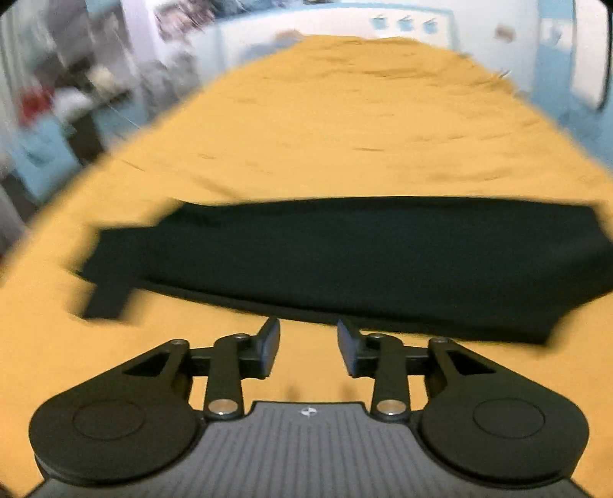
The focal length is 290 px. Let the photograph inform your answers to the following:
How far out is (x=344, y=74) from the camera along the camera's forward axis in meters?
1.10

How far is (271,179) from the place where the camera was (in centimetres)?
49.5

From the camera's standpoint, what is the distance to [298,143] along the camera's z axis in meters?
0.60

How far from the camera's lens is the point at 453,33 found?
1354 millimetres

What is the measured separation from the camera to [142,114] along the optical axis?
1523mm

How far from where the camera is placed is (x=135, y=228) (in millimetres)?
414

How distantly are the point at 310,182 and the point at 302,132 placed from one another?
0.816 ft

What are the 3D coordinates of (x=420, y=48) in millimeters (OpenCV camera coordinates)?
(610, -1103, 1153)

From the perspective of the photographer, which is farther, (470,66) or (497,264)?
(470,66)

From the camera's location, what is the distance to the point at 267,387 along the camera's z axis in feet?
0.67

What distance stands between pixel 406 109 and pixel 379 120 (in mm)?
146

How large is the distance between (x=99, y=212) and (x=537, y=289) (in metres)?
0.73

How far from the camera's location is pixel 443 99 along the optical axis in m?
0.79

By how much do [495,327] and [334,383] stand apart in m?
0.16

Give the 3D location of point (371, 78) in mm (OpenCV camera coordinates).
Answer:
(277, -758, 1043)

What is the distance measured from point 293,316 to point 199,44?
7.195ft

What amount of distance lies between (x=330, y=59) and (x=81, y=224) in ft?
4.25

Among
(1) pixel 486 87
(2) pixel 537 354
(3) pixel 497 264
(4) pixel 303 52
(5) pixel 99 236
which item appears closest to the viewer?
(2) pixel 537 354

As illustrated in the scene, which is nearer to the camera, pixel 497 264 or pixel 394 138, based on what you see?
pixel 497 264

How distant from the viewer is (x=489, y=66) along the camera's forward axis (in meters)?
1.46

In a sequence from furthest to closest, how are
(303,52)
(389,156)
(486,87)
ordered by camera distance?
(303,52) → (486,87) → (389,156)

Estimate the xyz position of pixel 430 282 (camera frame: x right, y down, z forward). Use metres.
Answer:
(0.124, 0.029, 0.267)

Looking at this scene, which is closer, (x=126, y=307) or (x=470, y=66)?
(x=126, y=307)
